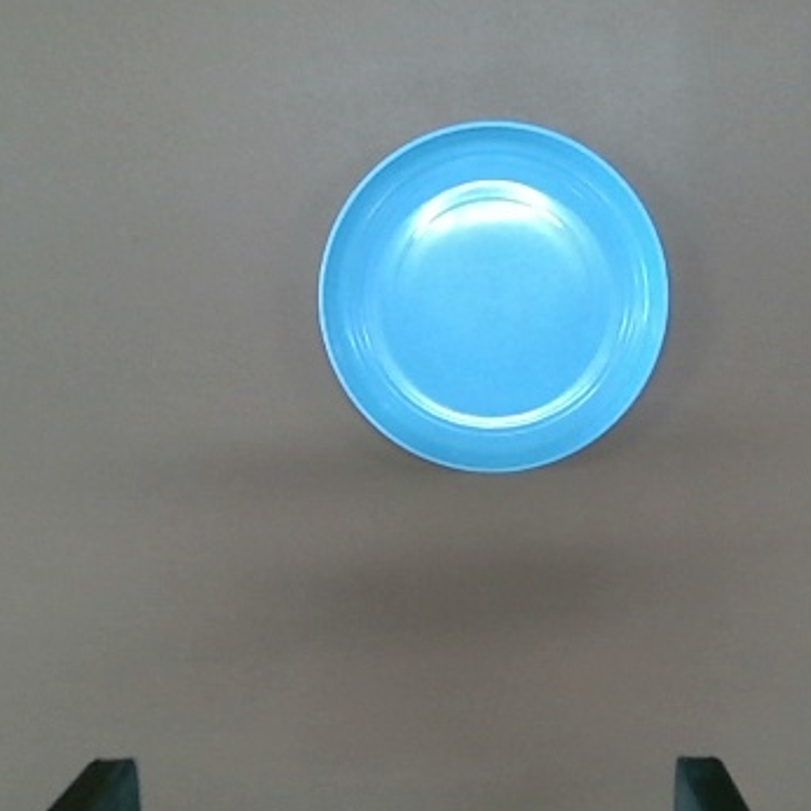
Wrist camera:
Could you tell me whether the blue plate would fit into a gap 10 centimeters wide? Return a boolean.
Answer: False
